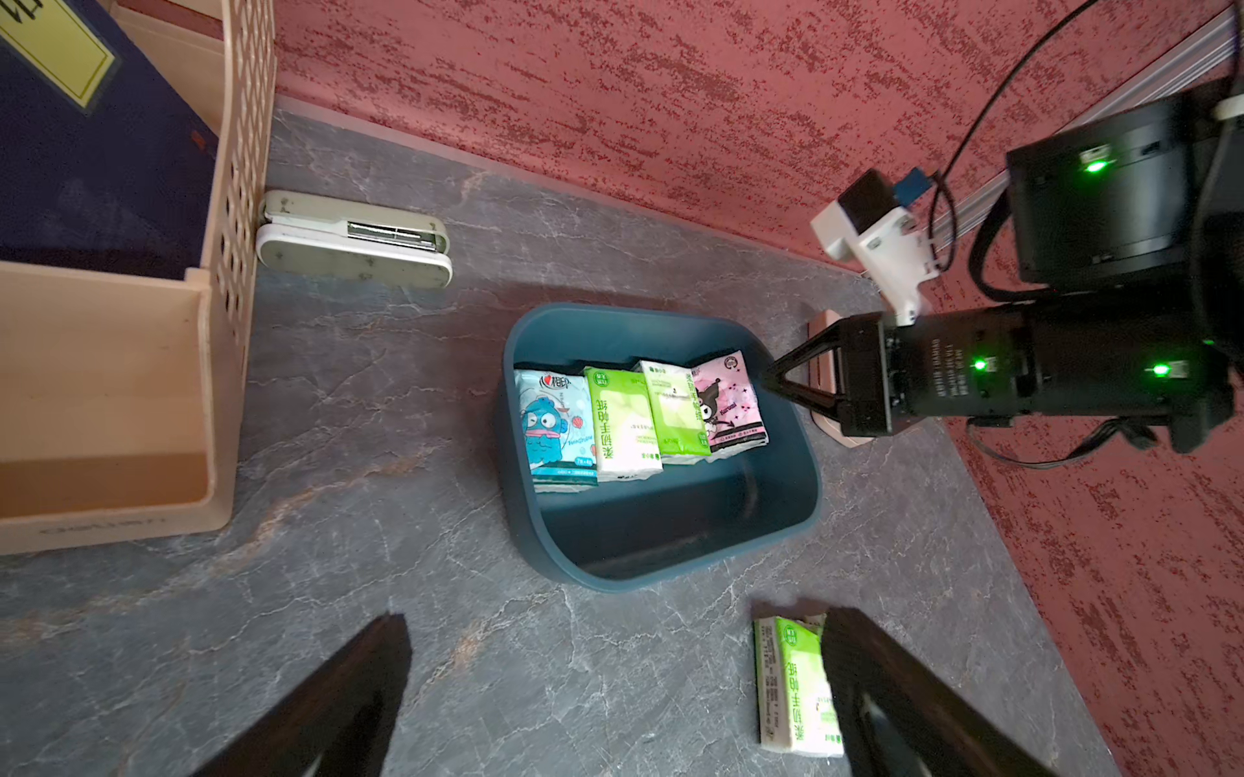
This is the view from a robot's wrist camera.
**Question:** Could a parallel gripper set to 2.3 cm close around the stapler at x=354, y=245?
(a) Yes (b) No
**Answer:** b

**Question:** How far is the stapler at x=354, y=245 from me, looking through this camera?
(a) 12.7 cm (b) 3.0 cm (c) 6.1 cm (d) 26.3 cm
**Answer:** d

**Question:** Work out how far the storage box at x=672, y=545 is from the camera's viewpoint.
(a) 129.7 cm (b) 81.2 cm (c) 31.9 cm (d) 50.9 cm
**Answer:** c

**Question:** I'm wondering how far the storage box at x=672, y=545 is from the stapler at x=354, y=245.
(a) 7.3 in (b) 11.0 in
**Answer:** b

